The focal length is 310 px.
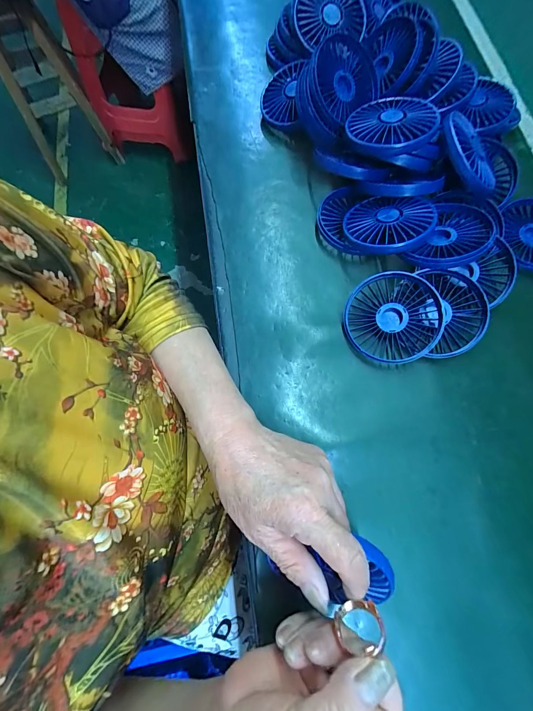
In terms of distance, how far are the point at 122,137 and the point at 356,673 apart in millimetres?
1498

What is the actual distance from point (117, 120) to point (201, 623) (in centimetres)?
141.6

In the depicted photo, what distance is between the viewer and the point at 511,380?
301mm

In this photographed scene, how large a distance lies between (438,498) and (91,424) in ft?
0.92

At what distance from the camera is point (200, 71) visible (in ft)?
1.32

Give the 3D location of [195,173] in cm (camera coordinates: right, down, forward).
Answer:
(-26.1, -67.1, 113.3)

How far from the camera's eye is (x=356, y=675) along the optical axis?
0.16 metres

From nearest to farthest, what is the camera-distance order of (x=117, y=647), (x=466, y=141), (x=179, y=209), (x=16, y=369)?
1. (x=16, y=369)
2. (x=117, y=647)
3. (x=466, y=141)
4. (x=179, y=209)

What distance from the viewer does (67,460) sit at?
16.8cm

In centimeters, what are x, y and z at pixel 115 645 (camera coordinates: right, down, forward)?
(-9.2, 17.6, 18.7)

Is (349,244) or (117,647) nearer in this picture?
(117,647)

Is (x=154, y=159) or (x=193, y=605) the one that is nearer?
(x=193, y=605)

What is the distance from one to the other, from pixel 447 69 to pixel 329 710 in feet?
1.88

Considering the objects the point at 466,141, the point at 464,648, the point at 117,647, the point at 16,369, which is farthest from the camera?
the point at 466,141

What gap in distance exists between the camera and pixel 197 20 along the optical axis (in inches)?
18.39

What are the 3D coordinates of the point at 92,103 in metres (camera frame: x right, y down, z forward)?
(-0.572, -0.827, 1.007)

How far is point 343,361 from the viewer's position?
304 millimetres

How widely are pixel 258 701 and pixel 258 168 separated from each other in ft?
1.56

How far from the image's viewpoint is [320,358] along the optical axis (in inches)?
12.04

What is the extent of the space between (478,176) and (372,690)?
1.346ft

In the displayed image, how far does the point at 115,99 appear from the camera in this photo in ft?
3.49

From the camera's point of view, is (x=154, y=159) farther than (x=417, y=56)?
Yes

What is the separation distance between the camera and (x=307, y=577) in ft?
0.61
